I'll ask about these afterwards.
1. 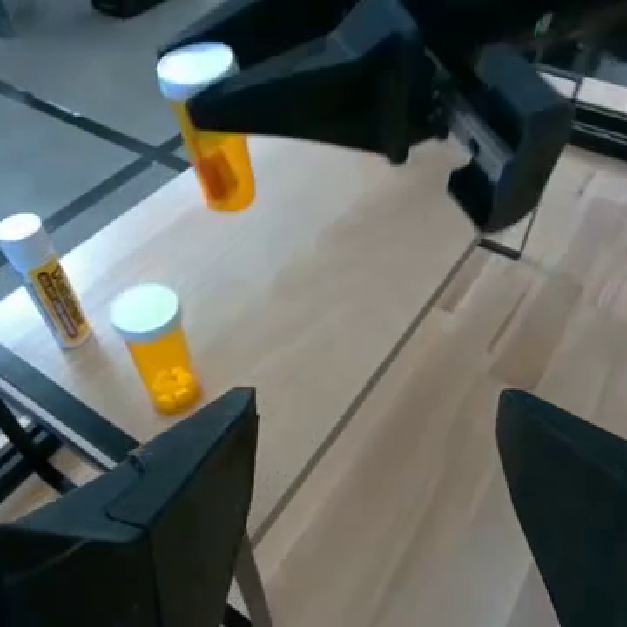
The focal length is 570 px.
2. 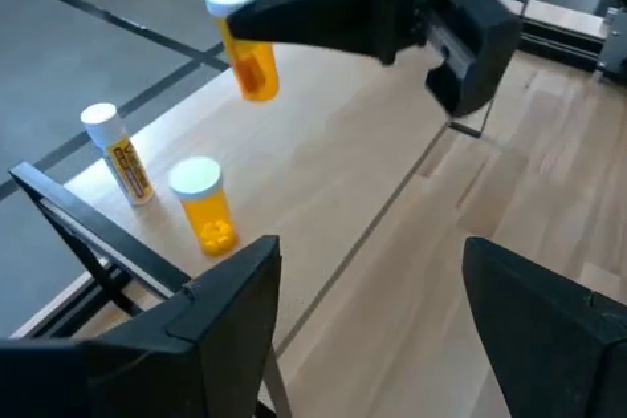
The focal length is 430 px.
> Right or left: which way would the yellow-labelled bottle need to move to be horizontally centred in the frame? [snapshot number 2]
Right.
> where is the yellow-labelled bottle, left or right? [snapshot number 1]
Left.
